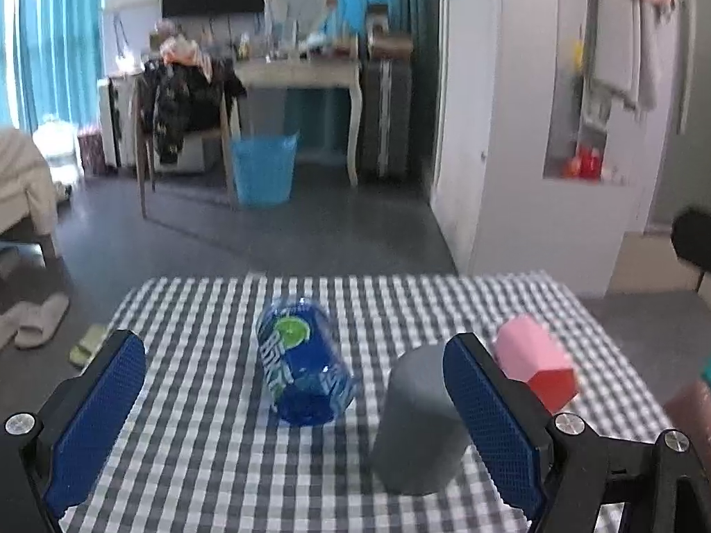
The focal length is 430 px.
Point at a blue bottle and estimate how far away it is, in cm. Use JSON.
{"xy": [310, 386], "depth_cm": 30.4}
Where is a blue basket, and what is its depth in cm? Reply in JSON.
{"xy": [260, 161], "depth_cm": 204.8}
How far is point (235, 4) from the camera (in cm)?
247.2
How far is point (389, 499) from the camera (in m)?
0.254
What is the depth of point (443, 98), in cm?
186.6
